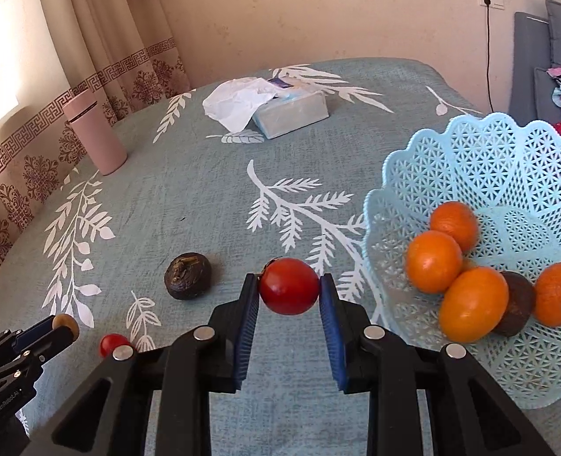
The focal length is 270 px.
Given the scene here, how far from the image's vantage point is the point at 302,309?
119mm

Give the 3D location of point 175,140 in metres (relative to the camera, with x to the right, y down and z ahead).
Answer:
(-0.179, -0.145, 0.418)

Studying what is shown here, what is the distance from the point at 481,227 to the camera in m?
0.170

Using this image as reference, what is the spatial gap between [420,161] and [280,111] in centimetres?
19.4

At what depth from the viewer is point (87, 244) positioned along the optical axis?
296mm

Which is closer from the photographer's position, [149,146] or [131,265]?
[131,265]

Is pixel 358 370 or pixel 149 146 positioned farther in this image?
pixel 149 146

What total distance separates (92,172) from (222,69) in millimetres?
890

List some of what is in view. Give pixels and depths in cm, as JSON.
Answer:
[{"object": "light blue basket", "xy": [510, 155], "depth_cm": 16.4}, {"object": "tissue box", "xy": [291, 113], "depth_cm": 32.5}]

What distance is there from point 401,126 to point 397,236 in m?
0.192

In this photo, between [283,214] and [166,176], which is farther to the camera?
[166,176]

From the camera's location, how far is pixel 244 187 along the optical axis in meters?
0.285

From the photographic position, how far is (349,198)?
0.785 ft

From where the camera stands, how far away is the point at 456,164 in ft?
0.616

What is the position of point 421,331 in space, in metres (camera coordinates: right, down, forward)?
(0.072, 0.054, 0.119)

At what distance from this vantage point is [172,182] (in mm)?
329

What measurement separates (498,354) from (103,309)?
32.0 centimetres

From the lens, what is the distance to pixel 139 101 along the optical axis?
0.806m
